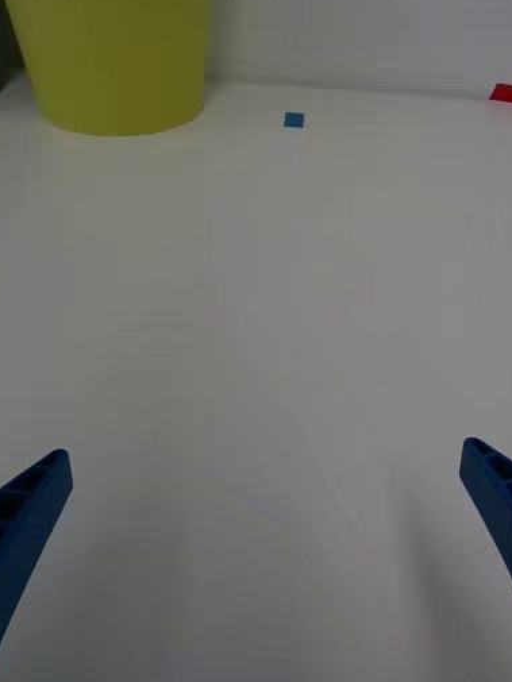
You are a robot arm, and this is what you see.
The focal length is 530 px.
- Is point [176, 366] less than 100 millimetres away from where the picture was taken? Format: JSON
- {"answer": false}
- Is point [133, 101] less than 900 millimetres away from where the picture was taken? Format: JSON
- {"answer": true}
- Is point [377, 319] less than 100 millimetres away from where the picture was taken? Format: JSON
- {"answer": false}
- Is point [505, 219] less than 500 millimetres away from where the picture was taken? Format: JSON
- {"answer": true}
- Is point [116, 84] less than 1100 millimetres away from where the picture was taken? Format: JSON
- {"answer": true}
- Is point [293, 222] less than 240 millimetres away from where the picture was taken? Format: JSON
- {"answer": false}
